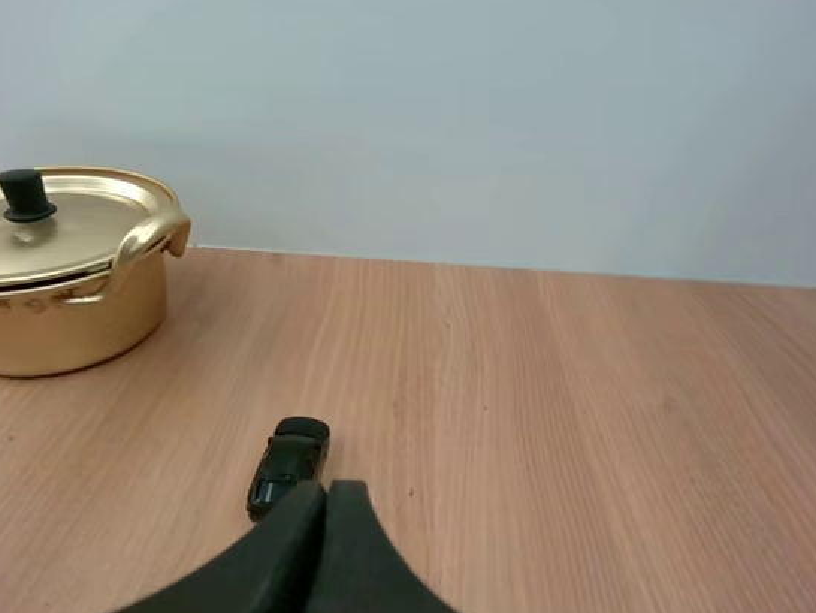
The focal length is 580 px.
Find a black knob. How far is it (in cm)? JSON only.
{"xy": [23, 186], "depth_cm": 32.8}
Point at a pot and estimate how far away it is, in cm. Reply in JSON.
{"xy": [42, 281], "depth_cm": 29.6}
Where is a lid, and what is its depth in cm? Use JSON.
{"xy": [12, 229], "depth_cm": 33.1}
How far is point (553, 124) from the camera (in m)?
0.42
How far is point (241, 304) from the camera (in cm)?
42.0
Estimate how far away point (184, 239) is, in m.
0.34
